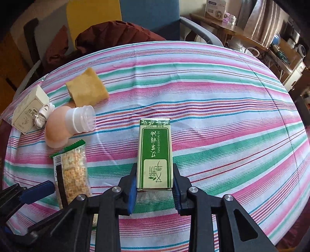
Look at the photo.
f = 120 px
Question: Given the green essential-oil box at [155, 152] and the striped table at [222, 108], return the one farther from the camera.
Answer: striped table

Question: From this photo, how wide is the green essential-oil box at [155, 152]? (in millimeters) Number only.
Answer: 29

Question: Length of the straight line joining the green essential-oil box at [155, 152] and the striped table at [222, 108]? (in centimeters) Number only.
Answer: 13.1

